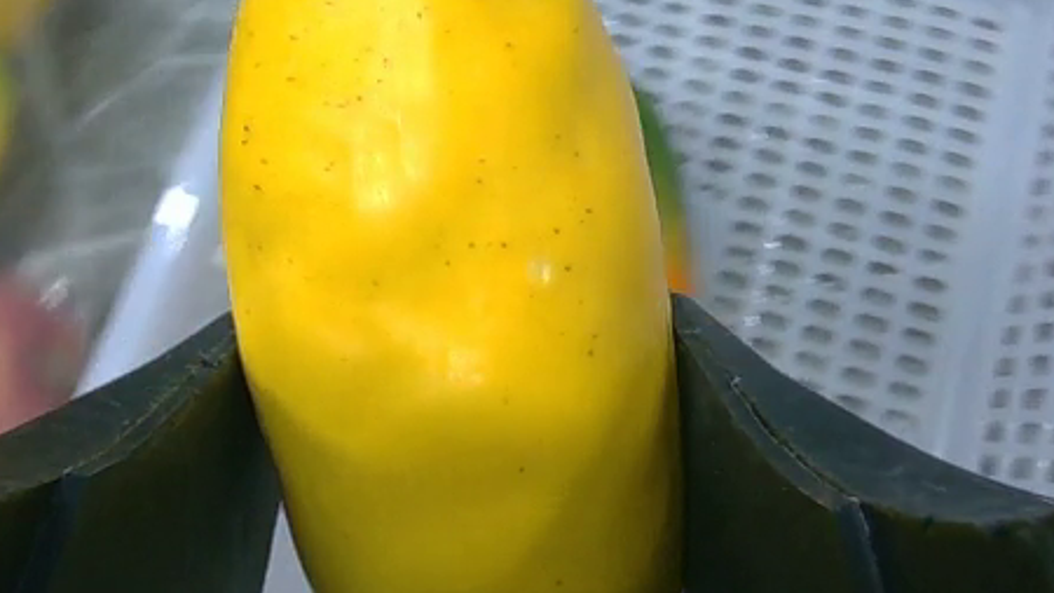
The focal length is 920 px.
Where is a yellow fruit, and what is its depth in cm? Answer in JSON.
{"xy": [446, 228], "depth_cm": 9.7}
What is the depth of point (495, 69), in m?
0.100
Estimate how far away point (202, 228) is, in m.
0.231
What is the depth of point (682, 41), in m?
0.350
